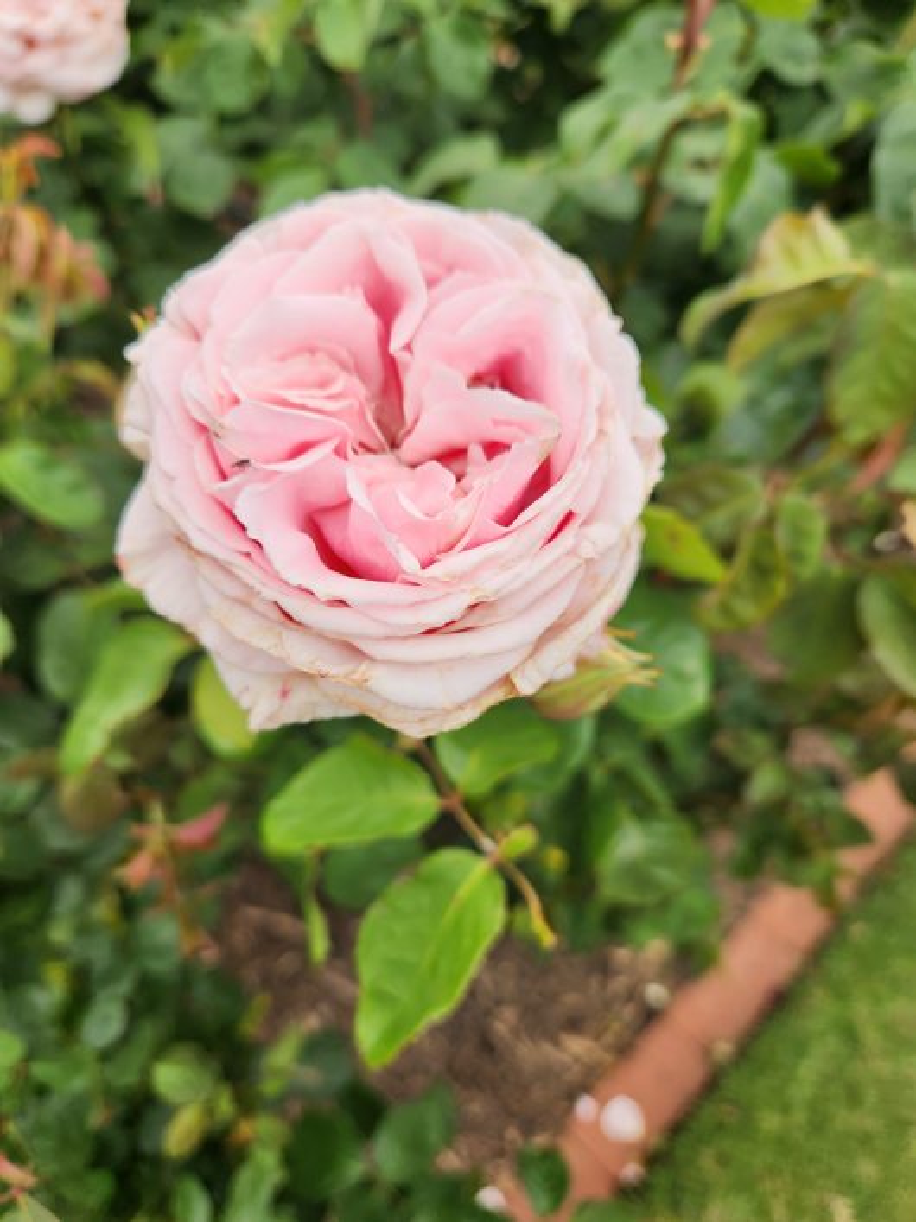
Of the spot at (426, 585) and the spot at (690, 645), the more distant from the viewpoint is the spot at (690, 645).
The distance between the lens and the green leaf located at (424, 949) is 27.8 centimetres.
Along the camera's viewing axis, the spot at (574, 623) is 24.5 centimetres out.
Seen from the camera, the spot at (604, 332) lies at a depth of 25.9 centimetres.
